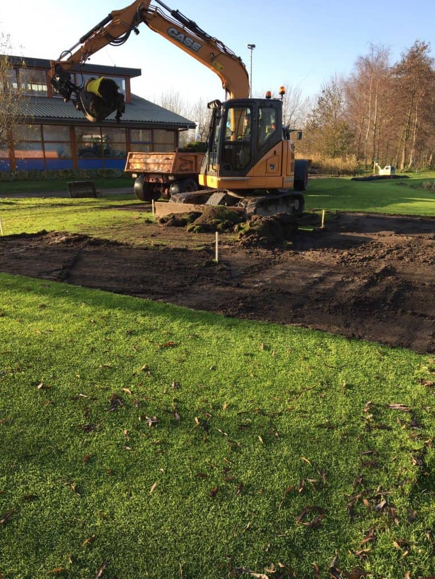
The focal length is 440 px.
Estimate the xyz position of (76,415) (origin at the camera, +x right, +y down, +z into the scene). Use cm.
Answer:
(-103, 93, 324)

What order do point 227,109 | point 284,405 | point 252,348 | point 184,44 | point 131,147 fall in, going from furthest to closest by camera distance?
point 131,147, point 184,44, point 227,109, point 252,348, point 284,405

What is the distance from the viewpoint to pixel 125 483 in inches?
102

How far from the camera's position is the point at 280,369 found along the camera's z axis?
12.9 ft

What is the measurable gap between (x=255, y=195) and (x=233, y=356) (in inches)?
355

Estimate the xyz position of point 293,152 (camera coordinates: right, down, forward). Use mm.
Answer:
(2265, -4067, 13109)

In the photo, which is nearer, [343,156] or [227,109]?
[227,109]

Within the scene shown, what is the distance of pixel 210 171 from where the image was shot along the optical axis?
12.2m

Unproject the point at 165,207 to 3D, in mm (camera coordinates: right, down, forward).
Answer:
(-1468, -2335, 12492)

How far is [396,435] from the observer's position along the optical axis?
9.95 feet

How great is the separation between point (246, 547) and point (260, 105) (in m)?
11.1

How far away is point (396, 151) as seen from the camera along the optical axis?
53156 millimetres

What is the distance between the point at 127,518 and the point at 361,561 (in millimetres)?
1198

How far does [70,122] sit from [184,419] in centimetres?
2700

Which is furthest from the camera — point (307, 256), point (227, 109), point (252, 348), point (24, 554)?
point (227, 109)

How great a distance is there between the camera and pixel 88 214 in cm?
1407

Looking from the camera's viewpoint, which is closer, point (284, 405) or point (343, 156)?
point (284, 405)

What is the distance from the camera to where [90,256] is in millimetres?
8305

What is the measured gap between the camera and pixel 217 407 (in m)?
3.33

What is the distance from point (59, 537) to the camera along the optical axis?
223 cm

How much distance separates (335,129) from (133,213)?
94.0 ft

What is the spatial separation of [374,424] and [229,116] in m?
10.2

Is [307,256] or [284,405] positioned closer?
[284,405]
